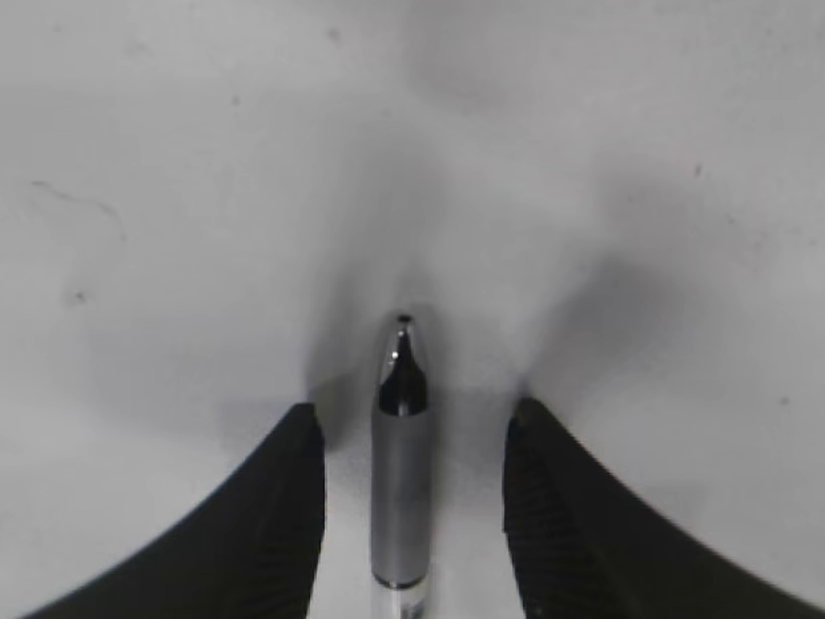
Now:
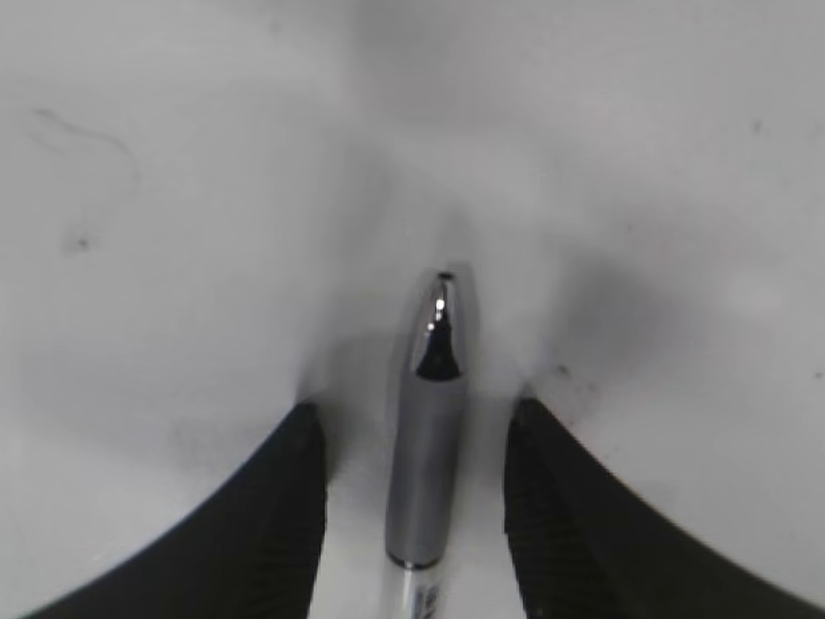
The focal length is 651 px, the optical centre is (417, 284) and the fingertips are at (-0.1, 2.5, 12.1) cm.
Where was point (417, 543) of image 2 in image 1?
[399, 565]
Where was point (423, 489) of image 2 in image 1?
[400, 514]
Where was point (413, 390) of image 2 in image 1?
[380, 421]
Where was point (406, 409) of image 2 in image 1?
[377, 437]
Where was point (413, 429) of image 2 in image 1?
[384, 456]
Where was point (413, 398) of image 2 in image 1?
[381, 428]
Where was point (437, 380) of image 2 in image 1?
[400, 415]
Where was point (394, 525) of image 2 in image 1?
[377, 548]
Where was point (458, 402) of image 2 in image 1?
[427, 431]
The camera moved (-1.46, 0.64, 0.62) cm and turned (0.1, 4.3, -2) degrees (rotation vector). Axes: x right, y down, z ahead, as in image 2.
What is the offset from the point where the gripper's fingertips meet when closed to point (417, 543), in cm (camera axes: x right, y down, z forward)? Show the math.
Same point in image 1: (399, 565)
Lens distortion: small
Corrected for the turn = (399, 565) rotated by (-0.1, -4.3, 2) degrees = (340, 566)
Disparity in x = 340 - 417 = -77 px
Pixels from centre = 340 - 417 = -77 px
Depth = (focal length * move right - pixels from centre * move ahead) / disparity = (651 * (-1.46) - (-77) * 0.62) / (-77) = (-950.46 - (-47.74)) / (-77) = -902.72 / (-77) = 11.7 cm
Right of the camera = (x - centre x) * depth / focal length = (417 - 417) * 11.7 / 651 = 0.0 cm
Down from the camera = (y - centre y) * depth / focal length = (543 - 284) * 11.7 / 651 = 4.7 cm
From the fingertips = (right, down, depth) - fingertips = (0.0, 4.7, 11.7) - (-0.1, 2.5, 12.1) = (0.1, 2.2, -0.4) cm
Is that point where the fingertips would close? maybe
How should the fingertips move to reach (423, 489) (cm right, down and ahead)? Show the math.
Same point in image 1: (400, 514)
Lens distortion: small
Corrected for the turn = (400, 514) rotated by (-0.1, -4.3, 2) degrees = (343, 515)
Disparity in x = 343 - 423 = -80 px
Pixels from centre = 343 - 417 = -74 px
Depth = (focal length * move right - pixels from centre * move ahead) / disparity = (651 * (-1.46) - (-74) * 0.62) / (-80) = (-950.46 - (-45.88)) / (-80) = -904.58 / (-80) = 11.3 cm
Right of the camera = (x - centre x) * depth / focal length = (423 - 417) * 11.3 / 651 = 0.1 cm
Down from the camera = (y - centre y) * depth / focal length = (489 - 284) * 11.3 / 651 = 3.6 cm
From the fingertips = (right, down, depth) - fingertips = (0.1, 3.6, 11.3) - (-0.1, 2.5, 12.1) = (0.2, 1.1, -0.8) cm
Is that point where the fingertips would close? yes
